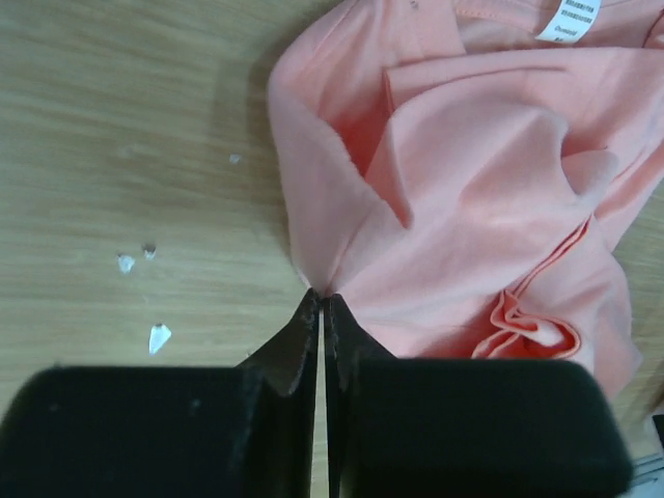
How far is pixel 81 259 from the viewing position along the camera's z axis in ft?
0.516

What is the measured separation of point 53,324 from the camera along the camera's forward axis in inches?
6.46

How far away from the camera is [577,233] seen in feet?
0.898

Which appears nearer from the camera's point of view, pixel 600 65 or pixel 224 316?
pixel 224 316

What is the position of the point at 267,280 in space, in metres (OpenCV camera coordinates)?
(-0.032, 0.014, 0.196)

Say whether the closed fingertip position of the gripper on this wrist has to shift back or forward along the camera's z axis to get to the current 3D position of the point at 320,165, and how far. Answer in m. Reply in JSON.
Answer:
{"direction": "forward", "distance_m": 0.028}

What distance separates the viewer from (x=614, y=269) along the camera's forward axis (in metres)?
0.305

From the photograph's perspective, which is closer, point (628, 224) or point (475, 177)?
point (475, 177)

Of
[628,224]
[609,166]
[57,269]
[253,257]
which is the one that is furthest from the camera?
[628,224]

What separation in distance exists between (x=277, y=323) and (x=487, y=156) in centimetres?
14.1

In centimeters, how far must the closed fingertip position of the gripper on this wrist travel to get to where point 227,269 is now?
5.8

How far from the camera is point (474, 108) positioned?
0.205 meters

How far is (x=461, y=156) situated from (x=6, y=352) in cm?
22.0

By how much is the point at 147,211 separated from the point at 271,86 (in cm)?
6.8

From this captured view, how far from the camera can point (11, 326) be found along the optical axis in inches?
6.22

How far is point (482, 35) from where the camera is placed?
19.2cm

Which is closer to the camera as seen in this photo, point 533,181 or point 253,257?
point 253,257

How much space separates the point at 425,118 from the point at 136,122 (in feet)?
0.425

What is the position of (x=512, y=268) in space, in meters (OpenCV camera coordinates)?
(0.112, 0.011, 0.253)

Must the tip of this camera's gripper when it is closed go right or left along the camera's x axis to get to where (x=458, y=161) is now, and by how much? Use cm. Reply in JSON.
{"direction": "right", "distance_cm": 6.7}

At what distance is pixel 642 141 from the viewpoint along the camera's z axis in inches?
10.18

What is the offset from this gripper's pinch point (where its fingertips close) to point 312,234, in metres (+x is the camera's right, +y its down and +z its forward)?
(-0.006, -0.026, 0.036)

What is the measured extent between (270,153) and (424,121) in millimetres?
81

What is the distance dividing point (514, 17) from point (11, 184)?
0.722ft

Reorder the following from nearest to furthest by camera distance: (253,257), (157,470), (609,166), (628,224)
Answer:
1. (157,470)
2. (253,257)
3. (609,166)
4. (628,224)

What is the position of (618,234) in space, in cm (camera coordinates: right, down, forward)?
(20.8, -1.2, 29.4)

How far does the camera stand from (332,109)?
18.0 centimetres
